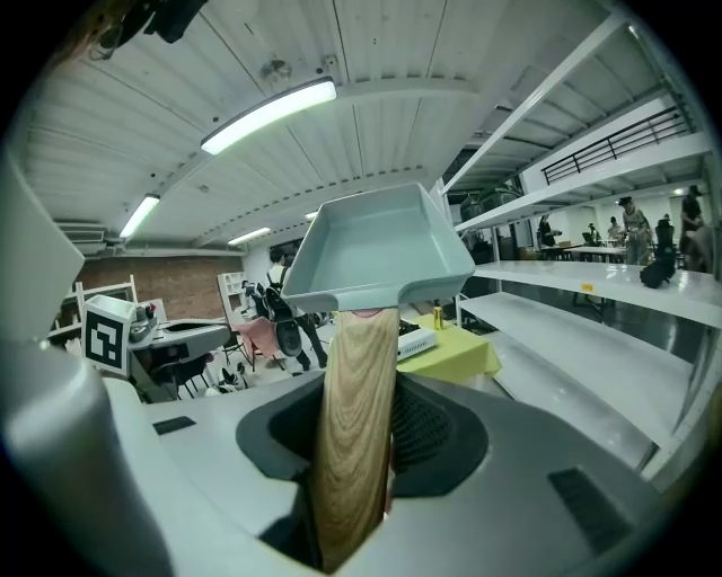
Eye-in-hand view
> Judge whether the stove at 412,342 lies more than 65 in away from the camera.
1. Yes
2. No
2. No
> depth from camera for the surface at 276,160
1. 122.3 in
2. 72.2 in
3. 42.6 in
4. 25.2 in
2. 72.2 in
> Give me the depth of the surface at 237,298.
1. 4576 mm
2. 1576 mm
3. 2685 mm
1. 4576 mm
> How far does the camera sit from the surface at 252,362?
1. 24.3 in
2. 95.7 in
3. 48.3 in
2. 95.7 in
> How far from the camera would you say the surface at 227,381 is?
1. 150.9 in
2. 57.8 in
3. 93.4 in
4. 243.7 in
2. 57.8 in
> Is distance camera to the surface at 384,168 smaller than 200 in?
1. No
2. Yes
2. Yes
